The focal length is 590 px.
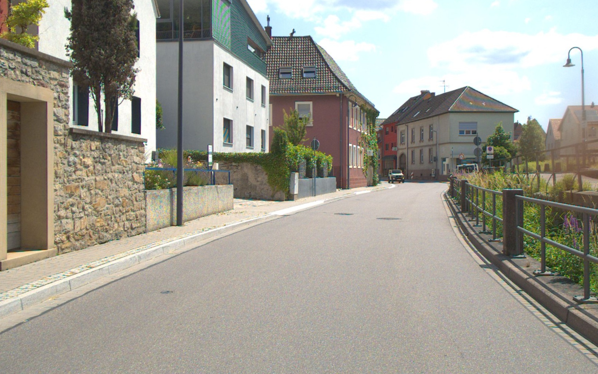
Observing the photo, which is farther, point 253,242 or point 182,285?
point 253,242

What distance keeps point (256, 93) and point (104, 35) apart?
27.0 m

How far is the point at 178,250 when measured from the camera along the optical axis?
1107 cm

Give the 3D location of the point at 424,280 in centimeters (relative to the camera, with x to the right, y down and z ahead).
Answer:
(176, 125, 827)

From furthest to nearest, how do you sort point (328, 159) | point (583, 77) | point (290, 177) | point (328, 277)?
point (328, 159)
point (290, 177)
point (583, 77)
point (328, 277)

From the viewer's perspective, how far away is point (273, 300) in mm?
6958

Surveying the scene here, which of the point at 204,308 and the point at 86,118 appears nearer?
the point at 204,308

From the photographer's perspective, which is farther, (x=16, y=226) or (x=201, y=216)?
(x=201, y=216)

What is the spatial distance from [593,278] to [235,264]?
5.22 m

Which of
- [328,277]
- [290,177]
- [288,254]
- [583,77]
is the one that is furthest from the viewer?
[290,177]

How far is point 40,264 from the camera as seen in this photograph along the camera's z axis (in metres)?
8.44

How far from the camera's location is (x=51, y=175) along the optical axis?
9060 millimetres

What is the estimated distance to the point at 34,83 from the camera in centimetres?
866

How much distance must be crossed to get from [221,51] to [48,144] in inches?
905

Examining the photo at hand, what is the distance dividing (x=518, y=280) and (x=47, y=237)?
22.9 ft

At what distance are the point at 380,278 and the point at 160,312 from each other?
3.31 metres

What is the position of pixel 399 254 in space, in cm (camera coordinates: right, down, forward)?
(185, 118, 1082)

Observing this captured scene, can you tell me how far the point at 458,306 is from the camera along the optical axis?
22.0 feet

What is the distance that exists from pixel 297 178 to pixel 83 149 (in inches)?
748

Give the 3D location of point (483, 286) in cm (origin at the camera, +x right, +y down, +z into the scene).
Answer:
(249, 127, 791)

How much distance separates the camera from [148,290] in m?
7.42

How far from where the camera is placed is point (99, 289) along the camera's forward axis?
7402 mm

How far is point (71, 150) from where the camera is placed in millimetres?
9747
